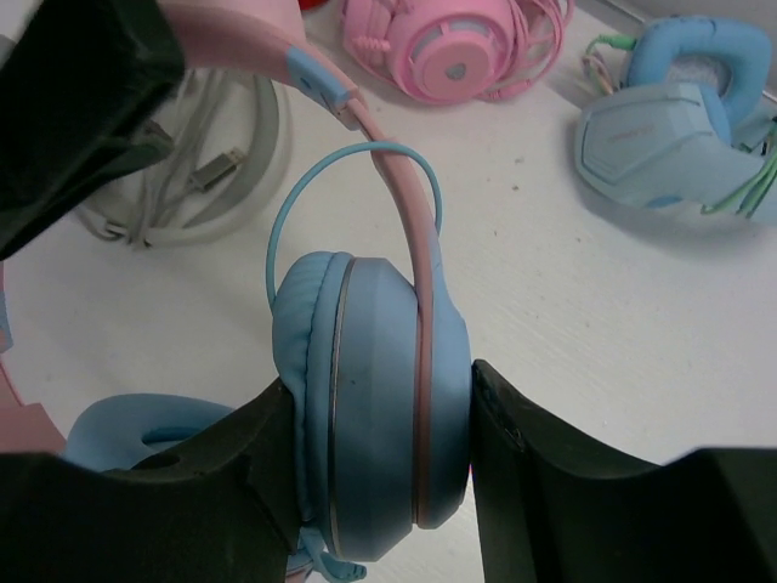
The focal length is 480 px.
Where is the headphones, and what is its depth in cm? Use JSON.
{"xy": [459, 51], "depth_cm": 35.4}
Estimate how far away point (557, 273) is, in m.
0.399
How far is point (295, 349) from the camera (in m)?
0.120
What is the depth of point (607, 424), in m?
0.372
